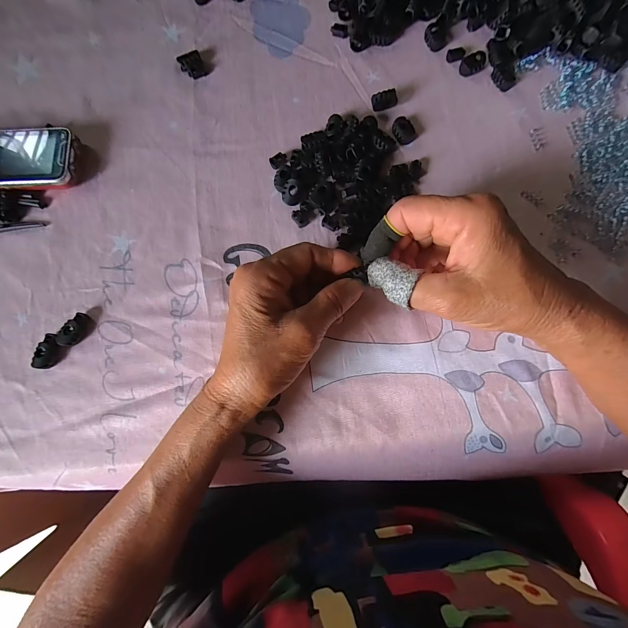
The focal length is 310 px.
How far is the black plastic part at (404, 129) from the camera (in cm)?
27.4
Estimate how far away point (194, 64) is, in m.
0.290
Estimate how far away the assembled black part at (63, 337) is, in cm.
25.6
